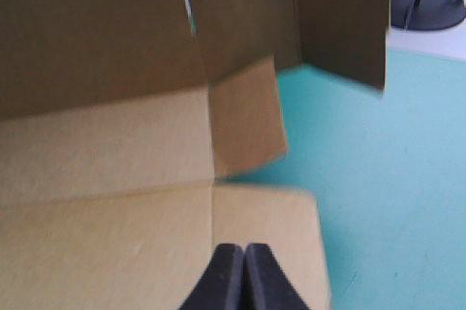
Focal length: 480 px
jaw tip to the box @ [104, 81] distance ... 34.4 centimetres
